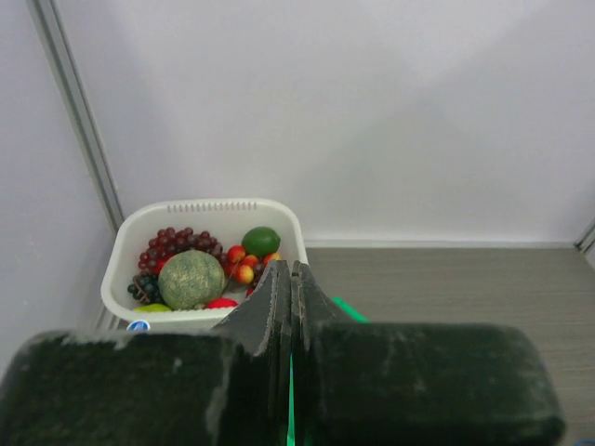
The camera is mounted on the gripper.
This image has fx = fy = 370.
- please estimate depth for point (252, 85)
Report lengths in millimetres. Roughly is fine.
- 656 mm.
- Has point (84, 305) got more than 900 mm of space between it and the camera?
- No.
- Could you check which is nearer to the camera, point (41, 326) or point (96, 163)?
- Point (41, 326).
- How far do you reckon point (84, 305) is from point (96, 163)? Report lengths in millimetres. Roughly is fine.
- 278 mm.
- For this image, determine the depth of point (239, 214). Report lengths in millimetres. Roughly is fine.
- 779 mm.
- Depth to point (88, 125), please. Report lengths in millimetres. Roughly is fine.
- 663 mm.
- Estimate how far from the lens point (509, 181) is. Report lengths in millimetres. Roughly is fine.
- 841 mm.
